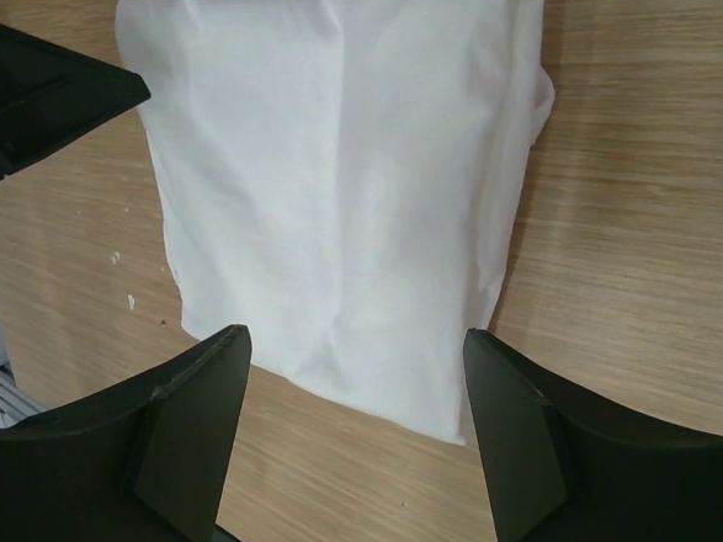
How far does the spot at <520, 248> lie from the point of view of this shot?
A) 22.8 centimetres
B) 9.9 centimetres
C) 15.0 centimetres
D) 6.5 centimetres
A
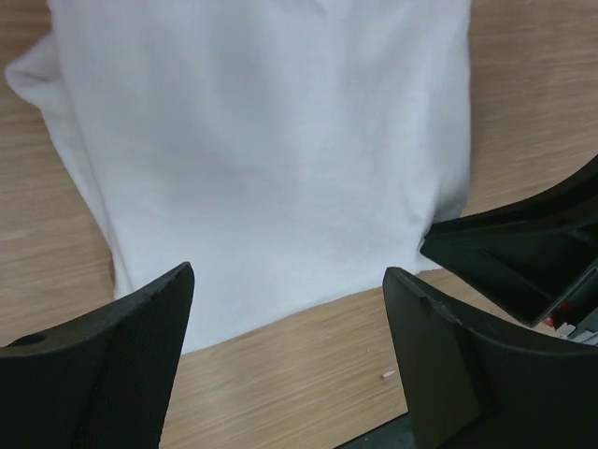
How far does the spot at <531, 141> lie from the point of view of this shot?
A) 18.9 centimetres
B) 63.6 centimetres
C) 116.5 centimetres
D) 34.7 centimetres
D
